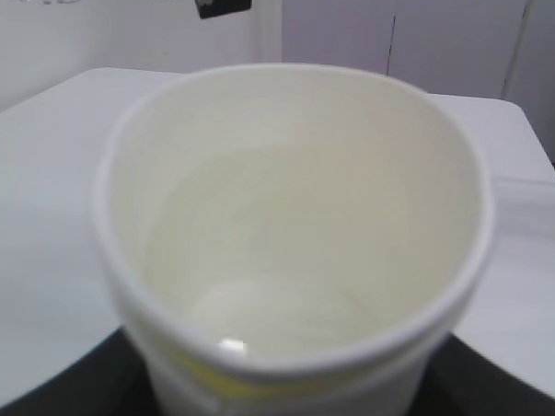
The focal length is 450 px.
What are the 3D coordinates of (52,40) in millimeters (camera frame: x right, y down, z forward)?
(-288, -214, 575)

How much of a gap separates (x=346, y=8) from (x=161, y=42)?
658 mm

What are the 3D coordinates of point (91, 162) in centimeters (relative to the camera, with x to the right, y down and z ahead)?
(-16.6, -4.1, 40.4)

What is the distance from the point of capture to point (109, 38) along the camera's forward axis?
2.172ft

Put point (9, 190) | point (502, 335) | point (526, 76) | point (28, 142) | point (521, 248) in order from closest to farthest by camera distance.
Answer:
point (502, 335) < point (521, 248) < point (9, 190) < point (28, 142) < point (526, 76)

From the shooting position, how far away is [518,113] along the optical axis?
49.7 centimetres

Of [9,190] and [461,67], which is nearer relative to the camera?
[9,190]

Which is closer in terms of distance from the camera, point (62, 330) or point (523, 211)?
point (62, 330)

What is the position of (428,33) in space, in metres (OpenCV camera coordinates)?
(0.404, -0.467, 1.213)

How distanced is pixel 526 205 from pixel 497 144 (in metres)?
0.106

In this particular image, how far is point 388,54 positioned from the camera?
4.155ft

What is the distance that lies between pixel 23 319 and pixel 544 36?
132.3cm

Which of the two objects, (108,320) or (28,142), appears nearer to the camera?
(108,320)

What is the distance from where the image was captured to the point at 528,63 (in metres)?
1.205

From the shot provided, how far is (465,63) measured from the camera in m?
1.235

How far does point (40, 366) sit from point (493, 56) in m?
1.296

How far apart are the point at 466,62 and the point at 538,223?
1.045 meters

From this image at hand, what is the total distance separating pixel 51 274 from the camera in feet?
0.925

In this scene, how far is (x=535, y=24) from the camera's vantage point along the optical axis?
1148 mm

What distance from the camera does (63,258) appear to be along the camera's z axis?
29.5 cm

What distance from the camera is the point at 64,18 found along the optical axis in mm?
585

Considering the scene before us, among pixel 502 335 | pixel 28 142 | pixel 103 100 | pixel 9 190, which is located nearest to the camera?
pixel 502 335

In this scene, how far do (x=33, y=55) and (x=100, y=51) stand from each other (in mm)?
115
